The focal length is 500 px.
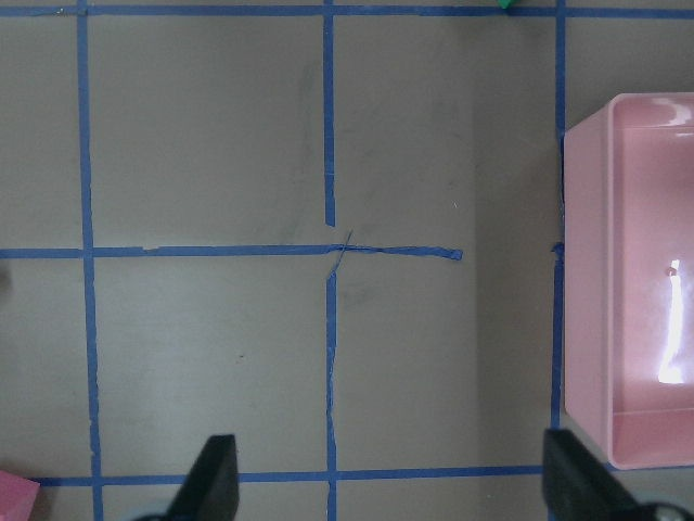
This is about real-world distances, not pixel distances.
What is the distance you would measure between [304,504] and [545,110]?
474 mm

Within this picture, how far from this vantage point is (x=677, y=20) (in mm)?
507

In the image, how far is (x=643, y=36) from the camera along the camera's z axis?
50.7 centimetres

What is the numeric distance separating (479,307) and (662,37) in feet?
1.084

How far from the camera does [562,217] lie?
515mm

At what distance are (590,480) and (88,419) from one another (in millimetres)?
520

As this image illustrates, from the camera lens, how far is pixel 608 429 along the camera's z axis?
0.429 meters

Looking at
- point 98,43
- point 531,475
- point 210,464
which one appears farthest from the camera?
point 531,475

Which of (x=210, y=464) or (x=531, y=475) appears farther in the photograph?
(x=531, y=475)

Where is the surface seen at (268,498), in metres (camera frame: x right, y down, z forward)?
(-0.083, 0.245, 0.522)

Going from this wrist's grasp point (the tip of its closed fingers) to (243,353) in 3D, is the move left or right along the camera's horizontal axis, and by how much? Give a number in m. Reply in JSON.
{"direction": "left", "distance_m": 0.119}

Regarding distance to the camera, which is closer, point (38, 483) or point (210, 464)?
point (210, 464)

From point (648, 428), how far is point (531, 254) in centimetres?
20.7

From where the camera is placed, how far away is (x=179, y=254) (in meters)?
0.505

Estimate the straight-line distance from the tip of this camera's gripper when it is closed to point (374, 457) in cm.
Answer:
39.2

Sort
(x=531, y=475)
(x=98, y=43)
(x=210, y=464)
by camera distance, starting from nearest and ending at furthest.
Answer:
(x=210, y=464), (x=98, y=43), (x=531, y=475)

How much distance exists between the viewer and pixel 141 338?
509mm

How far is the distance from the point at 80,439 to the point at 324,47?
0.466 meters

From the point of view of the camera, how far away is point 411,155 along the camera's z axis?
1.662 feet

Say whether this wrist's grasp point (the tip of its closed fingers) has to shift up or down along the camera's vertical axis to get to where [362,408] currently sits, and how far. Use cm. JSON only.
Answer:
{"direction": "down", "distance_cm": 9.4}

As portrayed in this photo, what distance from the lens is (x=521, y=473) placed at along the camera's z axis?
1.743ft

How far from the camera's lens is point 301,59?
0.497m

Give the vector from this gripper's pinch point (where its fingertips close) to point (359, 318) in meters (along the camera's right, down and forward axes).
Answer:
(-0.001, 0.000, 0.355)

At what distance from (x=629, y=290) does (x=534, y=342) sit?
11.2cm

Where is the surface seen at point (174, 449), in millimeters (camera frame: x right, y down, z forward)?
(-179, 192, 516)

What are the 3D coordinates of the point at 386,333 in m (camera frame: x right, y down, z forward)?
(0.039, 0.073, 0.517)

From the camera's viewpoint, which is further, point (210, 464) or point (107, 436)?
point (107, 436)
